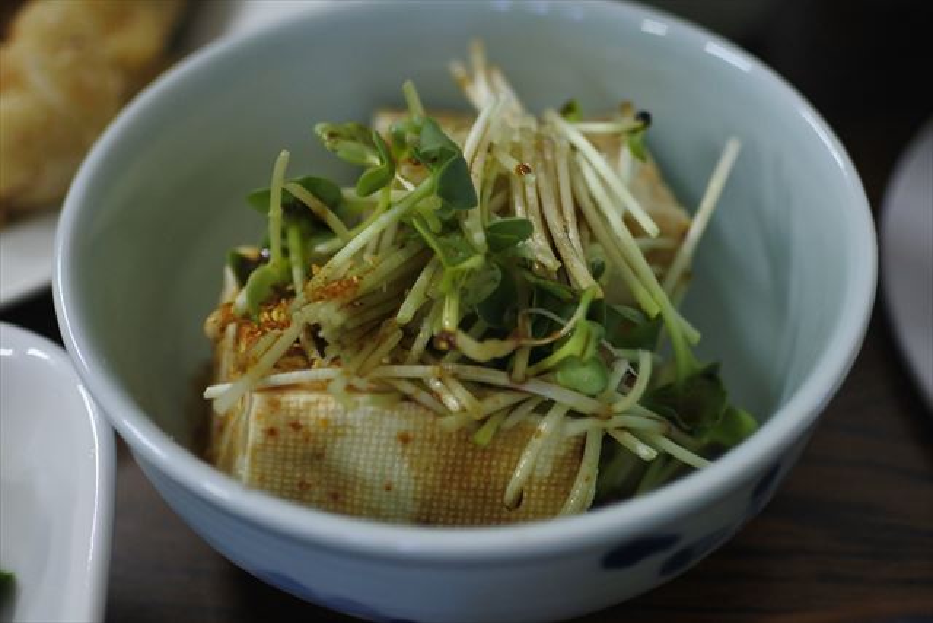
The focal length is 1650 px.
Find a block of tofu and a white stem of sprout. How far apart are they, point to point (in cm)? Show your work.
Block of tofu: at (376, 455), depth ≈ 22.4 cm
White stem of sprout: at (701, 215), depth ≈ 26.0 cm
Offset in the image plane ≈ 6.0 cm
Depth offset = 26.0 - 22.4 = 3.6 cm
Straight-line distance = √(offset in the image plane² + depth offset²) = √(6.0² + 3.6²) = 7.0 cm
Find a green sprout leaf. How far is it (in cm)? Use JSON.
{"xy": [446, 167], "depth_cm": 22.3}
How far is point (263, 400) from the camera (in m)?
0.222
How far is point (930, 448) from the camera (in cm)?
26.9
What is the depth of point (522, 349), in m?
0.222
